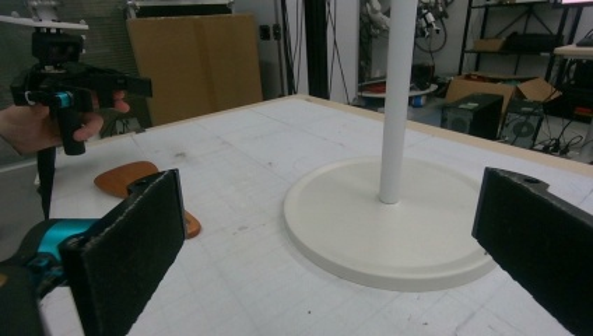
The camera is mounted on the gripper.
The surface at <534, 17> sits 2.905 m from the camera.
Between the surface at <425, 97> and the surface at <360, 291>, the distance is 3.489 m.
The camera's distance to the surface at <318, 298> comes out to 0.214 m.
